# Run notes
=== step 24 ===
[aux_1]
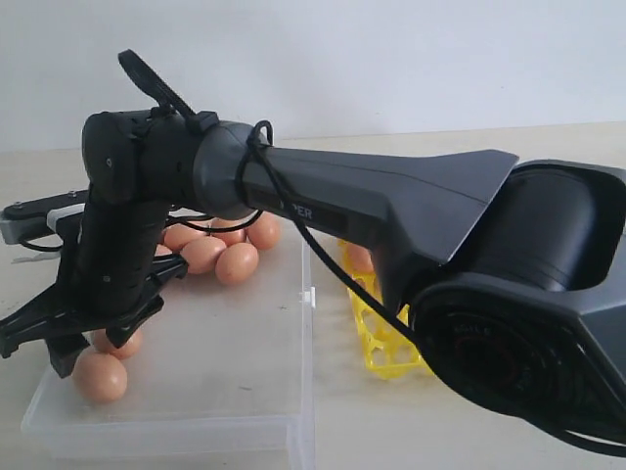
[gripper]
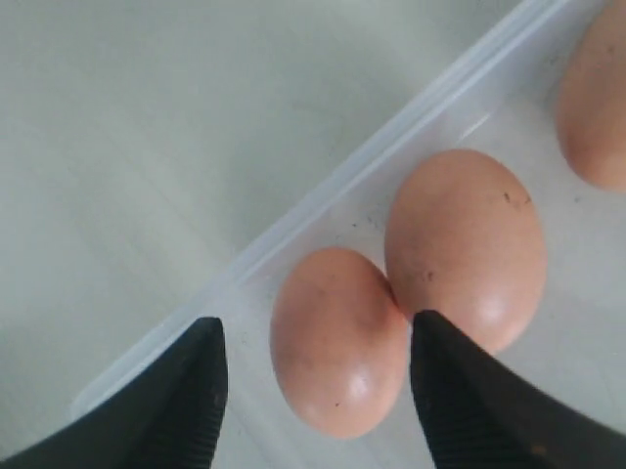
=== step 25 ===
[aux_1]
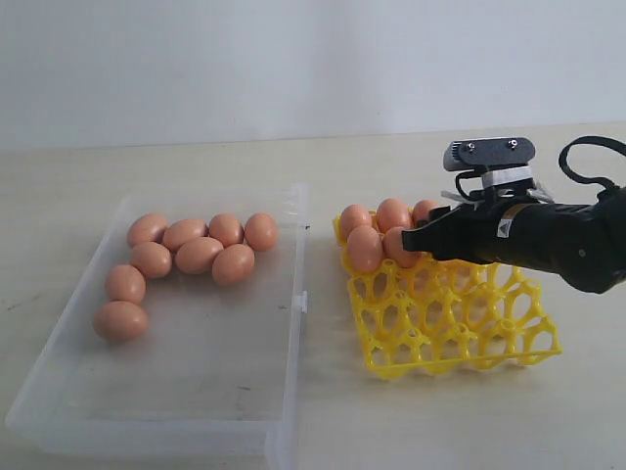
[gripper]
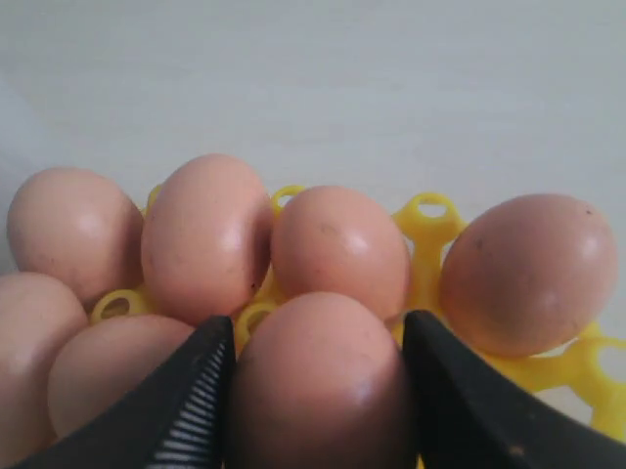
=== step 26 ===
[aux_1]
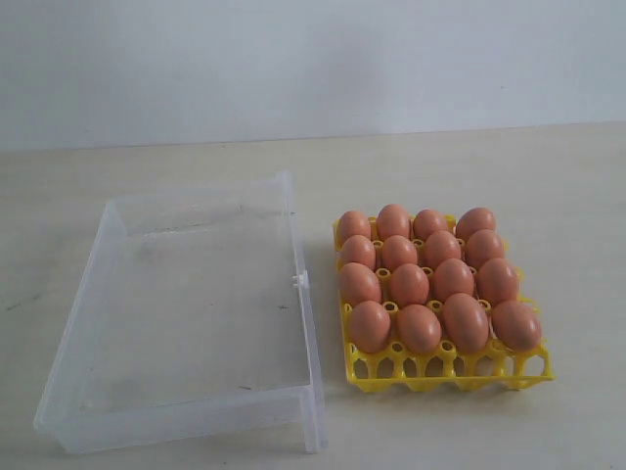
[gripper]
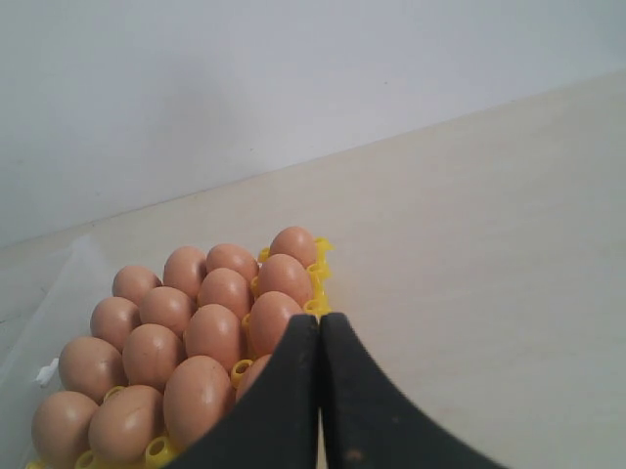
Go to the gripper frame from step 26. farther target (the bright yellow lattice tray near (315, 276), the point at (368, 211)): The point at (368, 211).
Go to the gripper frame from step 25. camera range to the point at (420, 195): 17 centimeters.
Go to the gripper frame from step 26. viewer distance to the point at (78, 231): 74 centimeters.
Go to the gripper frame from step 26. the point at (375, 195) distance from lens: 57 centimeters.
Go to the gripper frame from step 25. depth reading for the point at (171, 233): 14 centimeters.
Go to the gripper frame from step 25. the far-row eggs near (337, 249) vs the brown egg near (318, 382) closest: The brown egg.
